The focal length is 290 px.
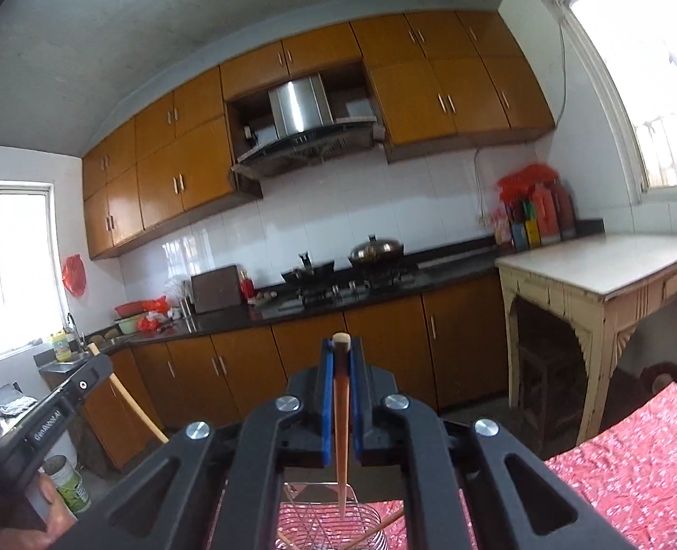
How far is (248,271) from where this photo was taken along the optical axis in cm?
194.6

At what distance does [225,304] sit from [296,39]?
1827 millimetres

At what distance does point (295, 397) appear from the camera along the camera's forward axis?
8.1 cm

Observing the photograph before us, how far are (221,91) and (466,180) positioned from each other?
1.674 meters

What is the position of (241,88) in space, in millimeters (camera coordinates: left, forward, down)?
(597, 1436, -1142)

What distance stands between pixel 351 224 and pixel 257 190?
65.8cm

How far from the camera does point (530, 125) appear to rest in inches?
49.40

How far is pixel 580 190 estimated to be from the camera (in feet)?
3.974

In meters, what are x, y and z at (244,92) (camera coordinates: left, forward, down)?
(0.573, 1.446, -1.106)

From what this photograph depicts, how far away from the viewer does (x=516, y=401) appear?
3.877 ft

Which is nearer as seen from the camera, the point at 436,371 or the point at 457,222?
the point at 436,371

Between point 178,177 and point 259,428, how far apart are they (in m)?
1.905

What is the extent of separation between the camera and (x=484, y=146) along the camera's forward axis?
158.6 centimetres

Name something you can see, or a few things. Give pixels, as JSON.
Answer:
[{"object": "cream side table", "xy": [602, 275]}, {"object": "leaning chopstick", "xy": [380, 528]}]

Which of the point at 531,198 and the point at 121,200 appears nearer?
the point at 531,198

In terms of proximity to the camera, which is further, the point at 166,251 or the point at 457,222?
the point at 166,251

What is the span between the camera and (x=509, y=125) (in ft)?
4.184

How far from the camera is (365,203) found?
5.875ft
